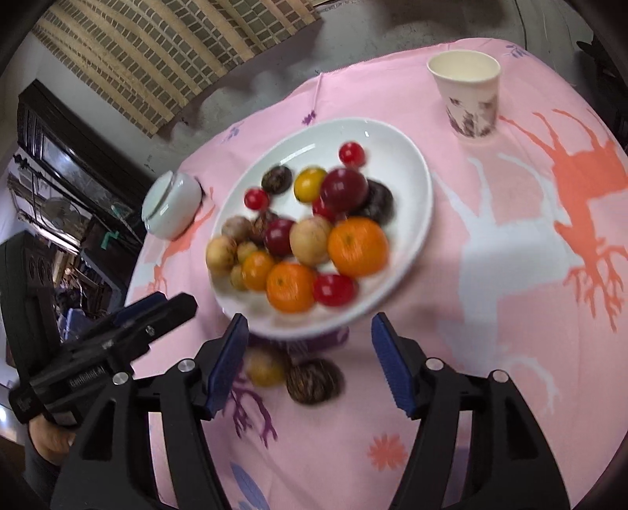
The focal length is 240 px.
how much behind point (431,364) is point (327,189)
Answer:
approx. 11 cm
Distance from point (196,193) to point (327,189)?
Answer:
approx. 32 cm
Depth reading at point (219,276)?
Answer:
approx. 24 cm
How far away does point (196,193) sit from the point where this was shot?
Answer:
approx. 40 cm
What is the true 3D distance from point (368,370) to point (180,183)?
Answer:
approx. 42 cm
